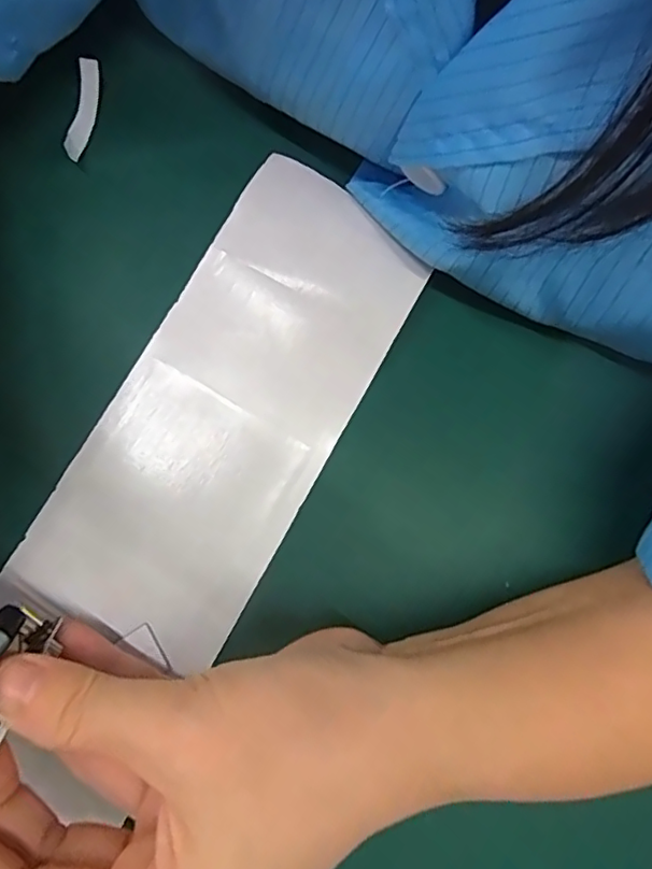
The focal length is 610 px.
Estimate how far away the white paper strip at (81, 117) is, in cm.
25.1
